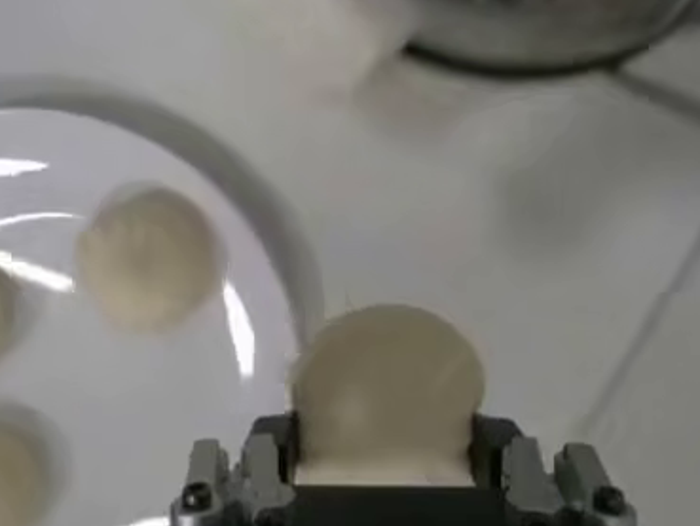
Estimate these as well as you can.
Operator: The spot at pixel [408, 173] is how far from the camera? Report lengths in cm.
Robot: 45.3 centimetres
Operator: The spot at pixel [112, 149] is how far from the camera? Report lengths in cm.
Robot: 40.5 centimetres
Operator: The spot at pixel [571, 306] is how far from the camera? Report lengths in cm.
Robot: 49.0 centimetres
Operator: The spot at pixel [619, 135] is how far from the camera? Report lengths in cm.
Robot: 48.3 centimetres
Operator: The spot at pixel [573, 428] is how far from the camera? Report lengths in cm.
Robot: 50.0 centimetres
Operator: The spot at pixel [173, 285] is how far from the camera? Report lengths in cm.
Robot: 42.5 centimetres
